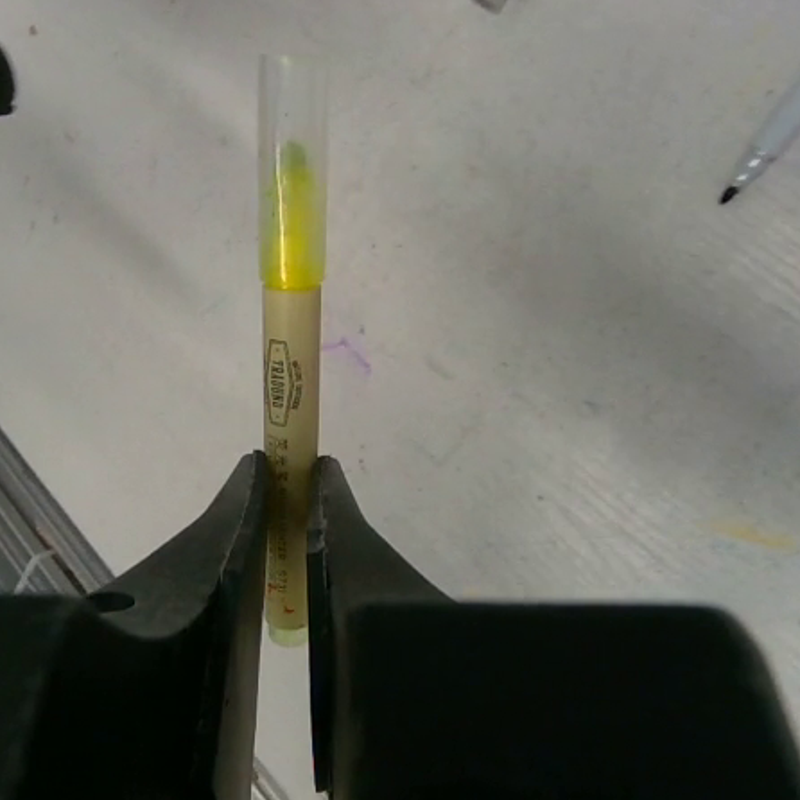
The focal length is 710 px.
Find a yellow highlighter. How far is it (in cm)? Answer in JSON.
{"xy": [293, 83], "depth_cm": 11.5}
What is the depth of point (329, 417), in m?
0.304
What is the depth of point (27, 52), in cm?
39.2
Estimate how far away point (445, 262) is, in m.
0.271
